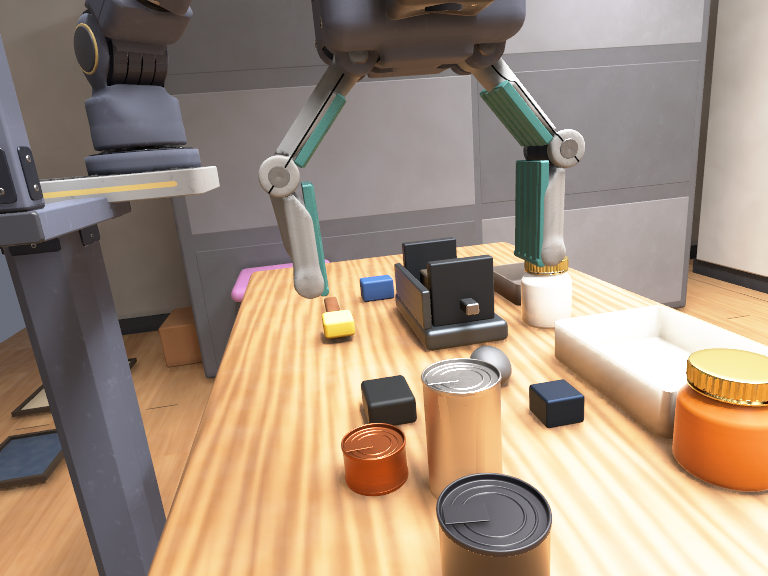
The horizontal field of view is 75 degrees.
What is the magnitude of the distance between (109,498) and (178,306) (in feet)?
8.798

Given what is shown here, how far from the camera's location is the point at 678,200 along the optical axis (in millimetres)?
2595

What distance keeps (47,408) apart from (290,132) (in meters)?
2.526

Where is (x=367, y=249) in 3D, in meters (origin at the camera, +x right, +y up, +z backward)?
(-0.078, 0.183, -2.366)

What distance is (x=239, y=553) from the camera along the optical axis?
0.361 metres

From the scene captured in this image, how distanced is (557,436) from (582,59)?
234.2 centimetres

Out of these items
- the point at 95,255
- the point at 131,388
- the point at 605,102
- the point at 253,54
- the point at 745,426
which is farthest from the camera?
the point at 605,102

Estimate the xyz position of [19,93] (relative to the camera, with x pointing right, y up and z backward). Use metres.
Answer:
(-2.014, 1.075, -2.751)

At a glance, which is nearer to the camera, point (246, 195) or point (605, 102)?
point (246, 195)

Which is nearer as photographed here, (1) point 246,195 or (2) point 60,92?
(1) point 246,195

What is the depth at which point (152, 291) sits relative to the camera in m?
3.141

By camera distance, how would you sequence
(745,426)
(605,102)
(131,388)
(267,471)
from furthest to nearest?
(605,102), (131,388), (267,471), (745,426)

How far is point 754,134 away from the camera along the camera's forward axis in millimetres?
2818

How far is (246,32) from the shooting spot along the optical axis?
2048 mm

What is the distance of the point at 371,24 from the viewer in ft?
0.532

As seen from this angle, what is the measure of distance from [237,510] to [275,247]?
1954mm

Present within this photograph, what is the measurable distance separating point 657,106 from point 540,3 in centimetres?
77.9

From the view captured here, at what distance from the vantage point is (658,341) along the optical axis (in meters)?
0.643

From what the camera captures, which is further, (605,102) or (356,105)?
(605,102)

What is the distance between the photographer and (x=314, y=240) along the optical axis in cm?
19.0

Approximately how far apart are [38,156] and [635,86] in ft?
10.579

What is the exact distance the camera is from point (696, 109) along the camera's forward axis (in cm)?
248.8

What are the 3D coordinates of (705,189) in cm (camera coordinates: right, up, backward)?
(206.9, 63.4, -320.4)
